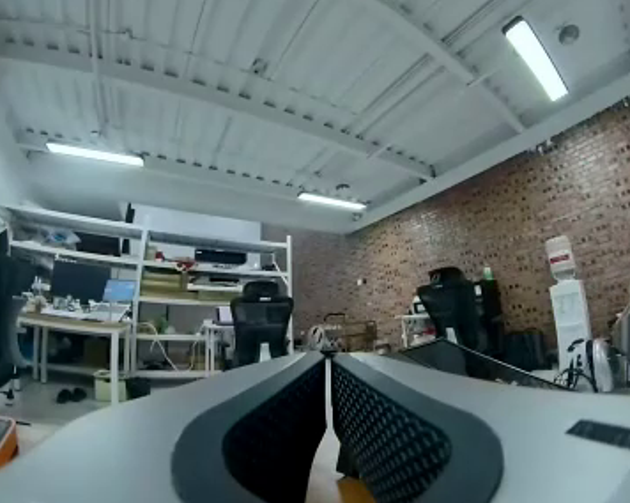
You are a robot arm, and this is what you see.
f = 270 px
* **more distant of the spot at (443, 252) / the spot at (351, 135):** The spot at (443, 252)
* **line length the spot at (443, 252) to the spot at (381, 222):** 1.59 m
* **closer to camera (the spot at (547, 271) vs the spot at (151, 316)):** The spot at (547, 271)
